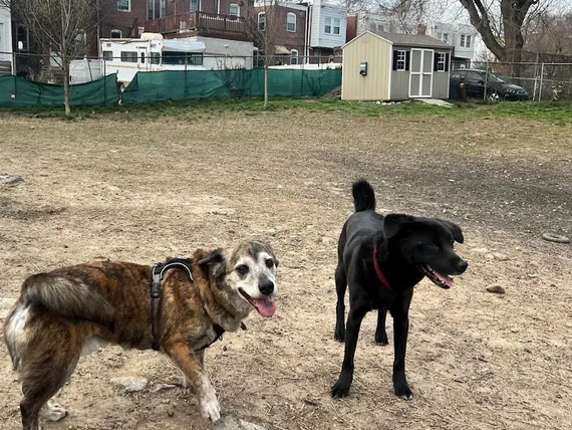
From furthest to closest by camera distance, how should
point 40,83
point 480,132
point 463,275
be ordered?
1. point 40,83
2. point 480,132
3. point 463,275

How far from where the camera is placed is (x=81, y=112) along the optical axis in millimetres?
19132

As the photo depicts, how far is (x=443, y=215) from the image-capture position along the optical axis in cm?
689

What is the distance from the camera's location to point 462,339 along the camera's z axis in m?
3.66

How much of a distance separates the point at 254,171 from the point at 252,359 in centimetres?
636

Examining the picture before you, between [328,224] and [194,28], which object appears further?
[194,28]

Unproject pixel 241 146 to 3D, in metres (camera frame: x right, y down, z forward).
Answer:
(-1.01, -1.55, 12.50)

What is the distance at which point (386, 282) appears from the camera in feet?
9.16

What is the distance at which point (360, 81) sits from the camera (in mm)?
26407

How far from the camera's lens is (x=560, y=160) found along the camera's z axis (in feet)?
36.4

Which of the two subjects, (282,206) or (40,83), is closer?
(282,206)

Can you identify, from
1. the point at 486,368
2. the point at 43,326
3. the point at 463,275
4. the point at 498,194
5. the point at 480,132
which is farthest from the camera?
the point at 480,132

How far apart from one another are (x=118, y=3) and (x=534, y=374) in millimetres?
39354

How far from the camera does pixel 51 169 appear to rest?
8.72 meters

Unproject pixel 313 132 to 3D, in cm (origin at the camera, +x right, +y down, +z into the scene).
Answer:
(74, -227, 1532)

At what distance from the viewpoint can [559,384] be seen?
3163mm

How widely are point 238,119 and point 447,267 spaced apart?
16.2m

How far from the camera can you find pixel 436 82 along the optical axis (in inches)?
1050

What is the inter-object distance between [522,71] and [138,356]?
28.8 metres

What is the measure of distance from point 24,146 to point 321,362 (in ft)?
32.7

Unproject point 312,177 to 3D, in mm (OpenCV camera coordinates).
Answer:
(422, -609, 9055)

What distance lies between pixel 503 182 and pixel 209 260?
7.60 meters

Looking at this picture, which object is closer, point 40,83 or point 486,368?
point 486,368
